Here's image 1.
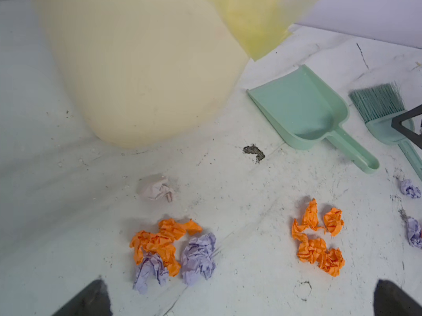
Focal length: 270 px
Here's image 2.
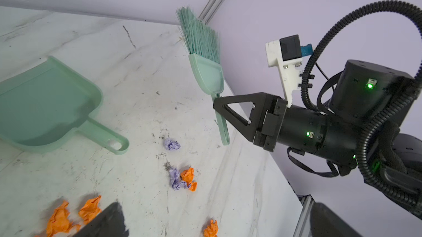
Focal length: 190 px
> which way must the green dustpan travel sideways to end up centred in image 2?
Right
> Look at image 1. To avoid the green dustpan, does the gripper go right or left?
Left
